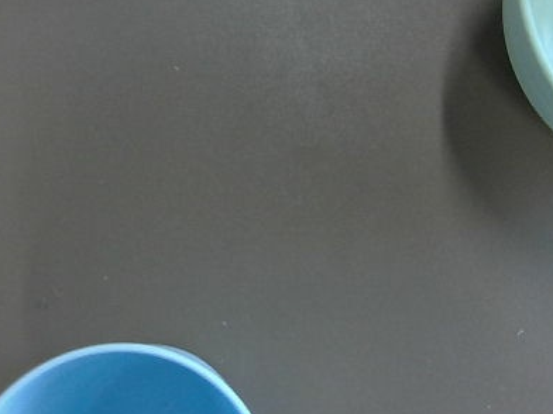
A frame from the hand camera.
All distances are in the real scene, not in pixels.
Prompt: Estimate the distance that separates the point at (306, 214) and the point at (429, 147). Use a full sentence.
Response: The estimated distance from the point at (429, 147) to the point at (306, 214) is 5.5 cm.

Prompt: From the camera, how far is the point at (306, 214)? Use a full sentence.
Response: The point at (306, 214) lies at roughly 25.0 cm from the camera.

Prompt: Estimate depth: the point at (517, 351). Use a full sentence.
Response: Relative to the camera, the point at (517, 351) sits at a depth of 24.9 cm.

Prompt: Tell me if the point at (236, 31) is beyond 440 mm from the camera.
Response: no

